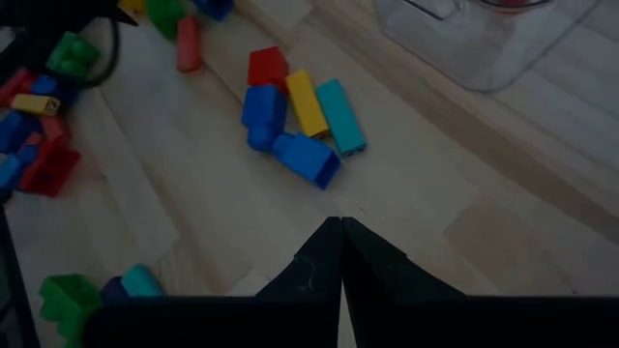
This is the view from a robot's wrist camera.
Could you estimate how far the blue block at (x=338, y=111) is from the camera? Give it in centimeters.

29.0 centimeters, roughly.

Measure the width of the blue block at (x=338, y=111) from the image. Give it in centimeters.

About 2.5 centimeters.

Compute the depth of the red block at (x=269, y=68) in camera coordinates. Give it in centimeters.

Maybe 31.0 centimeters.

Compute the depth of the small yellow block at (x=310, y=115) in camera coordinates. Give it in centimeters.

29.7 centimeters from the camera.

